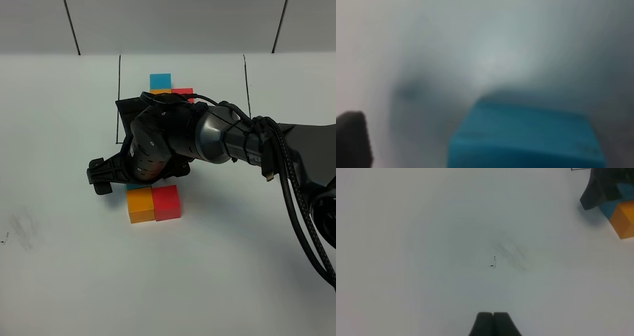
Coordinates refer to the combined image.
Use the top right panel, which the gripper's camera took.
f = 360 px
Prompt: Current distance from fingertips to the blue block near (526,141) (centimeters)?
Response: 1.1 cm.

